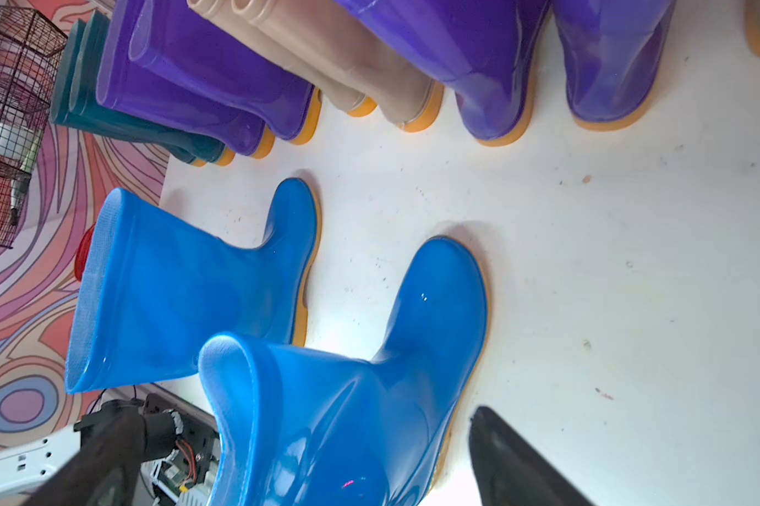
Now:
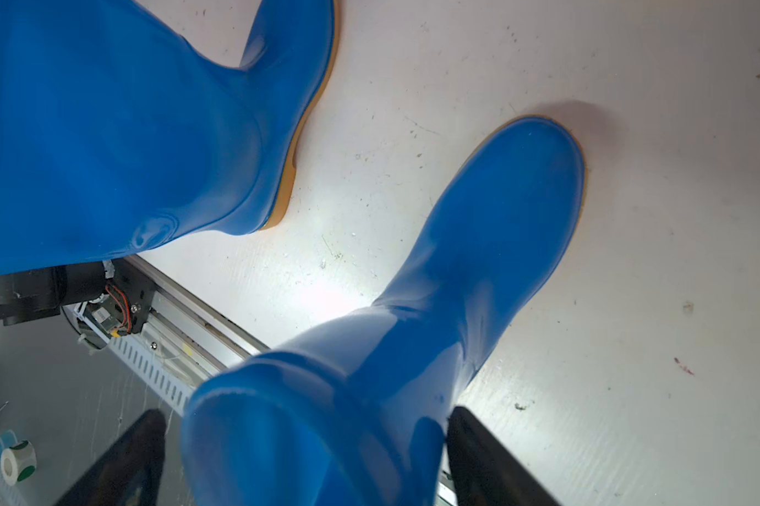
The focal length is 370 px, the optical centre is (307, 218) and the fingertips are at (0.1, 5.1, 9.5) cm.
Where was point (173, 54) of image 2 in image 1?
[212, 247]
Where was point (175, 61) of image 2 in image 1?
[213, 251]
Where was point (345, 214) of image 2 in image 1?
[346, 333]
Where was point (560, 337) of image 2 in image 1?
[513, 393]
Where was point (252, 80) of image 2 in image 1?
[264, 253]
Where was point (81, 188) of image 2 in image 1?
[164, 329]
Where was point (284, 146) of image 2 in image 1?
[293, 291]
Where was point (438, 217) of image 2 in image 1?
[393, 311]
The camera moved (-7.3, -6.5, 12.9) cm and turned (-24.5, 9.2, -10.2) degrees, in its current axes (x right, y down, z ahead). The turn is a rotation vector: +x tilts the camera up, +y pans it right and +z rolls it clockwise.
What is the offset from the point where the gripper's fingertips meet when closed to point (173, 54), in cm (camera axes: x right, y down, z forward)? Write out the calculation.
Same point in image 1: (212, 247)
Lens distortion: small
With the camera's turn undone = (212, 247) rotated by (24.5, -9.2, 10.2) degrees = (146, 54)
Disparity in x = 146 - 173 = -27 px
Pixels from centre = 146 - 307 = -161 px
Depth = (focal length * move right - pixels from centre * move ahead) / disparity = (370 * (-7.3) - (-161) * 12.9) / (-27) = (-2701 - (-2076.9)) / (-27) = -624.1 / (-27) = 23.1 cm
Right of the camera: about -8.4 cm
Down from the camera: about -9.5 cm
From the fingertips = (right, down, depth) - fingertips = (-8.4, -9.5, 23.1) - (0.1, 5.1, 9.5) = (-8.5, -14.6, 13.6) cm
If I closed now, would that point be between the fingertips? no
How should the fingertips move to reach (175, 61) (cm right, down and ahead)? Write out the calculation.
Same point in image 1: (213, 251)
Lens distortion: small
With the camera's turn undone = (213, 251) rotated by (24.5, -9.2, 10.2) degrees = (147, 59)
Disparity in x = 147 - 175 = -28 px
Pixels from centre = 147 - 307 = -160 px
Depth = (focal length * move right - pixels from centre * move ahead) / disparity = (370 * (-7.3) - (-160) * 12.9) / (-28) = (-2701 - (-2064)) / (-28) = -637 / (-28) = 22.8 cm
Right of the camera: about -8.2 cm
Down from the camera: about -9.1 cm
From the fingertips = (right, down, depth) - fingertips = (-8.2, -9.1, 22.8) - (0.1, 5.1, 9.5) = (-8.3, -14.2, 13.3) cm
If I closed now, would that point be between the fingertips? no
